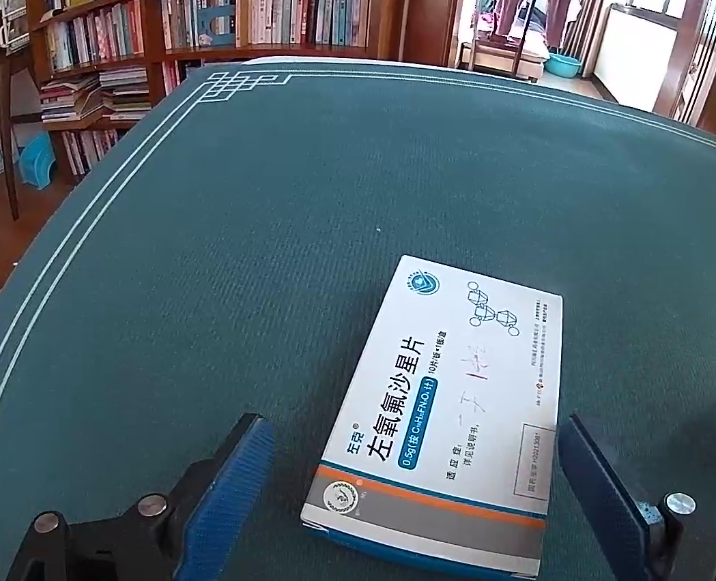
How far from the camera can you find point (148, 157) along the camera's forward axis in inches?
10.06

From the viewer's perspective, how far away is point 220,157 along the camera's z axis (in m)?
0.249

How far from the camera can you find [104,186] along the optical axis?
0.234 metres

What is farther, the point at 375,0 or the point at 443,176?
the point at 375,0

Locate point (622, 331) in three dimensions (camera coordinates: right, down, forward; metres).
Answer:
(0.115, 0.018, 0.158)

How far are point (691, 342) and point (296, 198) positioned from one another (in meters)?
0.212

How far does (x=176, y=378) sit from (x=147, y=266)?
0.221 feet

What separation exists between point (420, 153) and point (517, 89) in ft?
0.581

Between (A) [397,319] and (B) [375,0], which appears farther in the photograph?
(B) [375,0]

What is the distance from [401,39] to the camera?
1.096 metres

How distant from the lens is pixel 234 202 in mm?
216

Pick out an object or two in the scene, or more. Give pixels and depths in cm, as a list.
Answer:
- medicine box (450, 410): 11.5 cm

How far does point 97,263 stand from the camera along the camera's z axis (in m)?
0.187

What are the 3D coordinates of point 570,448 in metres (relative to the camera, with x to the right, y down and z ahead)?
(0.057, 0.043, 0.098)

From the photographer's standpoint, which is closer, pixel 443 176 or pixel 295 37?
pixel 443 176

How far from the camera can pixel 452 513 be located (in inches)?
3.76

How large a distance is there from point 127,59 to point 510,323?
1.595 meters

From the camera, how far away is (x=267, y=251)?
0.190m
